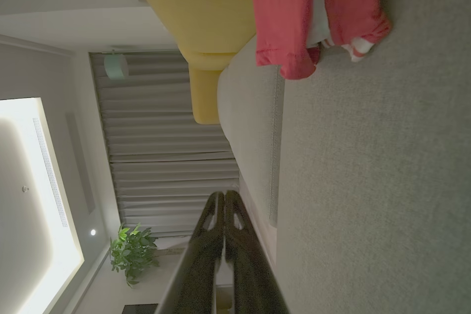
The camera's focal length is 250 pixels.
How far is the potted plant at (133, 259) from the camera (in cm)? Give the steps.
Physical span ~ 74.9 cm
Edge pixels: (131, 228), (136, 283)
Apparent span = sqrt((136 - 131)**2 + (283 - 228)**2) = 55 px
Distance = focal length * physical span / apparent span = 250 * 74.9 / 55 = 340.5 cm
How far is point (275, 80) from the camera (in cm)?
55.0
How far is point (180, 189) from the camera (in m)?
3.981
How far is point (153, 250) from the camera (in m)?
3.582
